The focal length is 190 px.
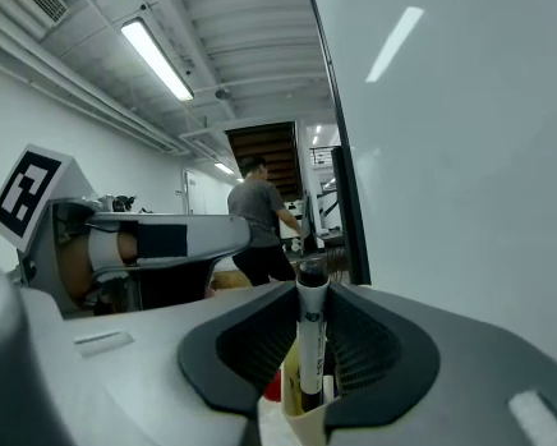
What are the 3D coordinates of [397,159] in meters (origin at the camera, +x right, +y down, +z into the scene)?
(0.078, -0.041, 0.106)

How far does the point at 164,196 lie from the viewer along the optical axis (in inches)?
123.42

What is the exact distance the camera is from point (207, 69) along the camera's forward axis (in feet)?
5.175

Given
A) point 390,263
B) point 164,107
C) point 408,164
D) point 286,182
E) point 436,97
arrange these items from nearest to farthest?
1. point 436,97
2. point 408,164
3. point 390,263
4. point 164,107
5. point 286,182

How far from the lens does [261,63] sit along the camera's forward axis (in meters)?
1.778

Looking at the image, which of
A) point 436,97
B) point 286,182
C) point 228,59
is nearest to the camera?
point 436,97

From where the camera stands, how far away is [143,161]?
2628 millimetres

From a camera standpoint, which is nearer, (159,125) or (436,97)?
(436,97)

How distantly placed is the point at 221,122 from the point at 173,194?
1.593 m

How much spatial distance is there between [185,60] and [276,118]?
1.551 m

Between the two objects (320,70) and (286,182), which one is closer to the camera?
(320,70)

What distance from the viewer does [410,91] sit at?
74 millimetres

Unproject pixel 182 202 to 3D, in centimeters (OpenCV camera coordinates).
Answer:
(-187.6, -35.6, 366.5)

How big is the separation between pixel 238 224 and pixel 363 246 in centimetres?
14.4

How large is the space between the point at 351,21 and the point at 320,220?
106.84 inches

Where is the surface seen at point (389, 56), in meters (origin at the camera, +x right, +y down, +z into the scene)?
(0.065, -0.103, 0.080)

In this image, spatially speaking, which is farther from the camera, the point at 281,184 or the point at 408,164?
the point at 281,184

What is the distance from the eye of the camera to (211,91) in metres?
2.084

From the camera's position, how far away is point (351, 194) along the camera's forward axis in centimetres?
20.5

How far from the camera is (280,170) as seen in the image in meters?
3.722

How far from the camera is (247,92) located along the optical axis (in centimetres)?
232.5

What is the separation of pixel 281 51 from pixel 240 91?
33.59 inches

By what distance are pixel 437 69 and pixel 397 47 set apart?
0.121 ft
